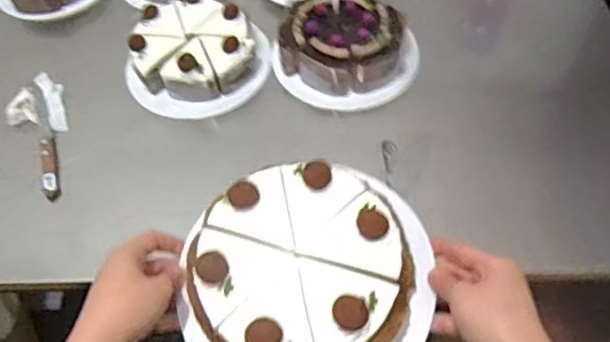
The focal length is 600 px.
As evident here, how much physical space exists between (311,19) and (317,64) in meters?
0.067

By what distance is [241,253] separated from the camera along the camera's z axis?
1.562 feet

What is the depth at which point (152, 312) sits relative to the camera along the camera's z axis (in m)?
0.454

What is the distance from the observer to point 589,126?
1089 millimetres

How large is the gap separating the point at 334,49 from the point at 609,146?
60.2 cm

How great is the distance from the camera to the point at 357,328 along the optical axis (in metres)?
0.440

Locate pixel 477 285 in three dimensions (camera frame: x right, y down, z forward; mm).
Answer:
(126, 82, 450)

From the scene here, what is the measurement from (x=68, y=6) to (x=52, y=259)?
411mm

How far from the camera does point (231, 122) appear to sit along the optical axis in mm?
945

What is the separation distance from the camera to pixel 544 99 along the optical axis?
3.634 feet

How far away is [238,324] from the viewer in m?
0.461

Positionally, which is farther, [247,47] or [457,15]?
[457,15]

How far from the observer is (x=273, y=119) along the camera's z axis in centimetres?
93.5

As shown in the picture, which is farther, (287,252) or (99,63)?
(99,63)

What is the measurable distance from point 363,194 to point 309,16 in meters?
0.404

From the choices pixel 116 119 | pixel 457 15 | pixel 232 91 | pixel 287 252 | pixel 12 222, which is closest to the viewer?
pixel 287 252

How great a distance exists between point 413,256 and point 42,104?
1.863 ft

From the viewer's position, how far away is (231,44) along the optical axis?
778 millimetres

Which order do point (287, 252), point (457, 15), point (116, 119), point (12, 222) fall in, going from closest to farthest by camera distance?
point (287, 252), point (12, 222), point (116, 119), point (457, 15)

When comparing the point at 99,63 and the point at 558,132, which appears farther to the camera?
the point at 558,132

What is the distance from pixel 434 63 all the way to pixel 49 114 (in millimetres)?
699

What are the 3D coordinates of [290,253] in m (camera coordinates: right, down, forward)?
(-0.012, 0.064, 0.480)

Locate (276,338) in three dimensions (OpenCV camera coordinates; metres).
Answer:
(-0.020, 0.118, 0.442)
